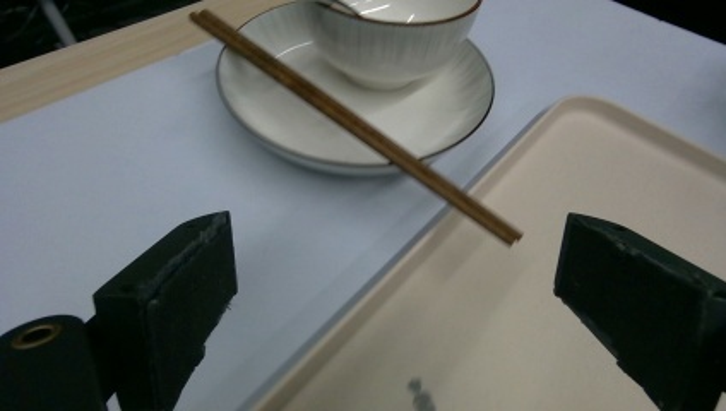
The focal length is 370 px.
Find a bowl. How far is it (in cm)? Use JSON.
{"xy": [389, 43], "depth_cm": 20.5}
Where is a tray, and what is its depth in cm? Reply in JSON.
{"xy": [463, 327], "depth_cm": 18.0}
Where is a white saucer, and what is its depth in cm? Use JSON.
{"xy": [430, 113], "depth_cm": 25.7}
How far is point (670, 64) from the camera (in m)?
0.341
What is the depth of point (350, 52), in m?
0.217
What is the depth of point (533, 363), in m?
0.173
